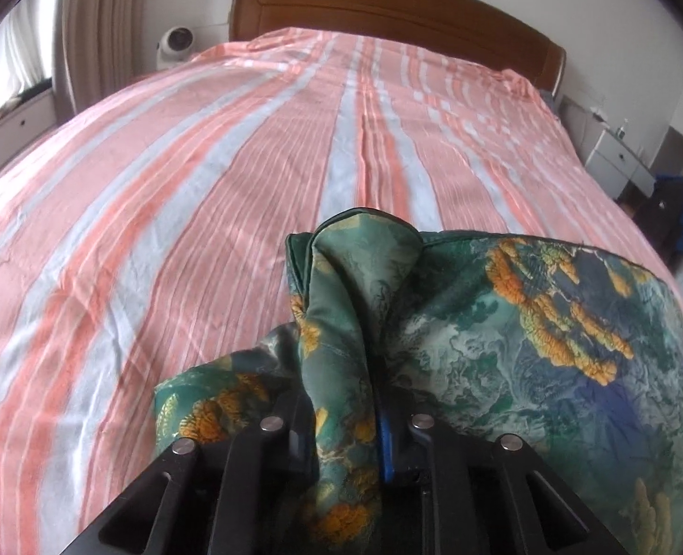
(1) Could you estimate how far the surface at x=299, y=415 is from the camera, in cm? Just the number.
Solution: 7.8
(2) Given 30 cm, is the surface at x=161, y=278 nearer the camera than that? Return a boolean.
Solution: true
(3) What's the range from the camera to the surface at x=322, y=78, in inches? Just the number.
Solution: 23.8
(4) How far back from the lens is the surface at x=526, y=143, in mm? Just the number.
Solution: 634
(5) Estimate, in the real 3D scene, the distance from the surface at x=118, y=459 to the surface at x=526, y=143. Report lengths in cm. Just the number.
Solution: 94.2
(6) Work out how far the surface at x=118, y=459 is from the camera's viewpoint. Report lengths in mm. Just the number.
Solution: 76
